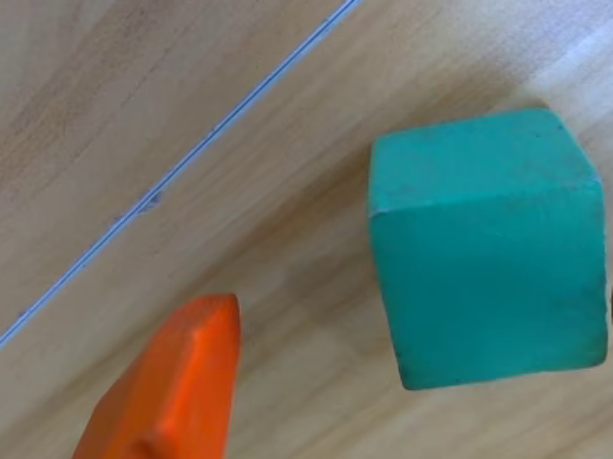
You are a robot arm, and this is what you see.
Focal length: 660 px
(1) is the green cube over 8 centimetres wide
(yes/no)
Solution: no
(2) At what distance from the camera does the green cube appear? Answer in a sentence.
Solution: The z-distance from the camera to the green cube is 10.9 centimetres.
